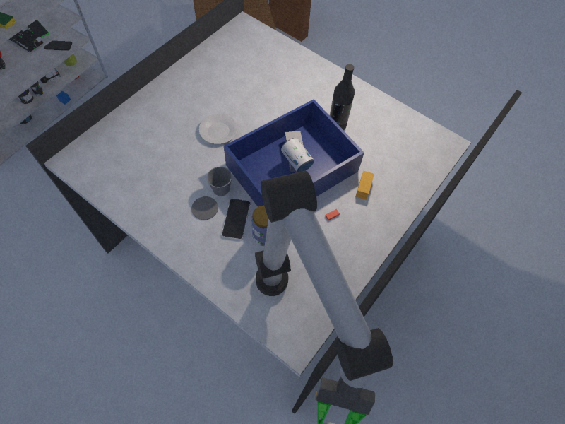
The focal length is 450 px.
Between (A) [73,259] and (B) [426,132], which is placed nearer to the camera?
(B) [426,132]

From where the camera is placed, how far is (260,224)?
1423 millimetres

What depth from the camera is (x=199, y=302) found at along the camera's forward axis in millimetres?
2281

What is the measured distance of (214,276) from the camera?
1.490 m

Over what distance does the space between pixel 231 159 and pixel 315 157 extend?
335 millimetres

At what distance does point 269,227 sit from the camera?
1006 millimetres

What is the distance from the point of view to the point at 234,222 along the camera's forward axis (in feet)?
5.185

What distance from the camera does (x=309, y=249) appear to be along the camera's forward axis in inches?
33.60

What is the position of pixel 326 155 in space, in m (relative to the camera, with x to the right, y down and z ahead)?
(0.169, -0.215, 1.738)

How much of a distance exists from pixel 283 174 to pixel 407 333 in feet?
3.647

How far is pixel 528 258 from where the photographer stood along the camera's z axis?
246.3cm

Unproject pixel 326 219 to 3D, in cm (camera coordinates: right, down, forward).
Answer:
(15.7, 2.6, 160.8)

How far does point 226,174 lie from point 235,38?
2.516 ft

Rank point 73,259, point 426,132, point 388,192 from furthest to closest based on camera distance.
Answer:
1. point 73,259
2. point 426,132
3. point 388,192

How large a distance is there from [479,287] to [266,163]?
1.402 meters

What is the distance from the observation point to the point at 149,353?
2.152 m

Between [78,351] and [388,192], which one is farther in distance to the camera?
[78,351]

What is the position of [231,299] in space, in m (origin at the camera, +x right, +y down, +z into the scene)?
(-0.165, 0.280, 1.456)

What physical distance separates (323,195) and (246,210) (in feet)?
0.944

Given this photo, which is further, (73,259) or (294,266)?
(73,259)

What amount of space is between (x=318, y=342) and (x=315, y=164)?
2.180ft

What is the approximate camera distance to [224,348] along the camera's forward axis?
2176mm

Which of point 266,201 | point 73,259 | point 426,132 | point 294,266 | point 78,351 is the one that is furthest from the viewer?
point 73,259
